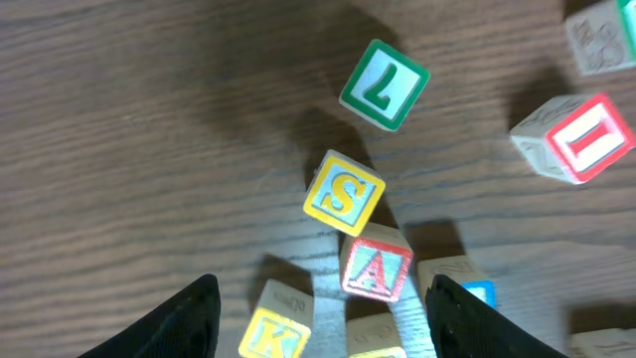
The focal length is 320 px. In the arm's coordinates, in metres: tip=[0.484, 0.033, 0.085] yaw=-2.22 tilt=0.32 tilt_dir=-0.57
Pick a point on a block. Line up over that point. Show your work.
Block: pixel (388, 81)
Going straight down, the gripper lands at: (322, 217)
Gap right in the picture ~ 0.029 m
Gap up in the picture ~ 0.070 m
Picture right, in the arm's axes = (cos(yaw), sin(yaw)) = (cos(-2.22), sin(-2.22)) = (-0.605, -0.797)
Picture up, in the arm's axes = (-sin(yaw), cos(yaw)) = (0.797, -0.605)
Move = gap right * picture right + gap up * picture up = 0.029 * (-0.605, -0.797) + 0.070 * (0.797, -0.605) = (0.038, -0.065) m
New position = tip + move = (0.484, 0.033) + (0.038, -0.065) = (0.522, -0.032) m
Distance to move = sqrt(0.038**2 + (-0.065)**2) = 0.075 m
Lined up before the move (within 0.02 m)? 0.075 >= 0.02, so no
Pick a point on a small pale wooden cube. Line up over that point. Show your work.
Small pale wooden cube: pixel (374, 342)
Going straight down, the gripper lands at: (322, 217)
Gap right in the picture ~ 0.029 m
Gap up in the picture ~ -0.062 m
Picture right, in the arm's axes = (cos(yaw), sin(yaw)) = (cos(-2.22), sin(-2.22)) = (-0.605, -0.797)
Picture up, in the arm's axes = (-sin(yaw), cos(yaw)) = (0.797, -0.605)
Move = gap right * picture right + gap up * picture up = 0.029 * (-0.605, -0.797) + (-0.062) * (0.797, -0.605) = (-0.067, 0.014) m
New position = tip + move = (0.484, 0.033) + (-0.067, 0.014) = (0.417, 0.047) m
Distance to move = sqrt((-0.067)**2 + 0.014**2) = 0.068 m
Lined up before the move (within 0.02 m)? 0.068 >= 0.02, so no
